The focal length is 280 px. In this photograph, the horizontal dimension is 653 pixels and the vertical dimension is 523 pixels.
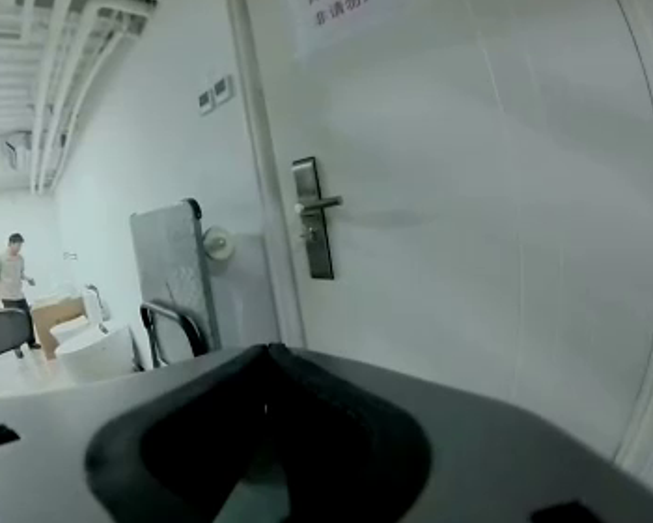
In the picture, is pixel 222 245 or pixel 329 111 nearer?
pixel 329 111

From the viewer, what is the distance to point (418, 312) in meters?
0.66

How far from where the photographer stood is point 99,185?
1844 millimetres

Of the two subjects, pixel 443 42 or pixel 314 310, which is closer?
pixel 443 42

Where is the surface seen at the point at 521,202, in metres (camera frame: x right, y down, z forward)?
(0.373, -0.096, 0.492)

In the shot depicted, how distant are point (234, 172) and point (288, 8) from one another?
0.55 metres

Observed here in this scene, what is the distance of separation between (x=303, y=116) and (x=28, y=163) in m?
4.59

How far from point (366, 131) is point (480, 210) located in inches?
11.60

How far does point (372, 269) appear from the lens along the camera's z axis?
69.6 cm

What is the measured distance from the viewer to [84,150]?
1.98 m

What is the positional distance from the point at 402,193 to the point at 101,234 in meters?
2.59

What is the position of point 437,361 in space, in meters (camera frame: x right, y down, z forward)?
(0.264, 0.239, 0.670)

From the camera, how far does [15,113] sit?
1.46 m

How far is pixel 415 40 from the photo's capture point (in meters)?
0.48

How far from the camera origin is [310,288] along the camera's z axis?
816mm

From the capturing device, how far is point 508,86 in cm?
43.5

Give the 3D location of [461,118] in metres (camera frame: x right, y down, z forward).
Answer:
(0.277, -0.267, 0.497)

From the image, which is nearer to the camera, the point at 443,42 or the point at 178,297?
the point at 443,42

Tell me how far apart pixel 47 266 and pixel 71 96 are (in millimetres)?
4079

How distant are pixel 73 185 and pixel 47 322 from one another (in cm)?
167.7

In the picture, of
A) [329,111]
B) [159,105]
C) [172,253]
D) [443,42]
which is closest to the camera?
[443,42]

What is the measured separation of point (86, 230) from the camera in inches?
93.73

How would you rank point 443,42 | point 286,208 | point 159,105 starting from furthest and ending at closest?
point 159,105 > point 286,208 > point 443,42
